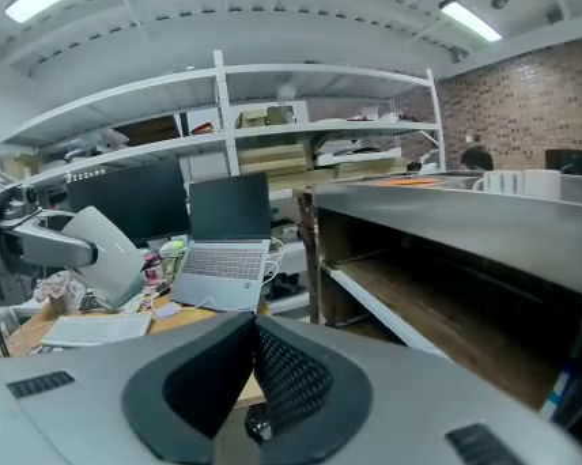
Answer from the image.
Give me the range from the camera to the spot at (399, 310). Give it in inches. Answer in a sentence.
It's about 18.9 in away.

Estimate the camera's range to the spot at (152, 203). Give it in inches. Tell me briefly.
Close to 30.9 in.

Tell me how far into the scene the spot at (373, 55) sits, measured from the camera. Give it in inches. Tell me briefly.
Looks like 75.7 in.

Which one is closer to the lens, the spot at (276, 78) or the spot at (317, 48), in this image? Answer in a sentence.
That would be the spot at (276, 78).

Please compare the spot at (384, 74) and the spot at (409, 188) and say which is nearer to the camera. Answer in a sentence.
The spot at (409, 188) is in front.

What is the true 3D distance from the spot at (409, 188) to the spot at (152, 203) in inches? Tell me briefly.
Around 37.0 in, point to point.

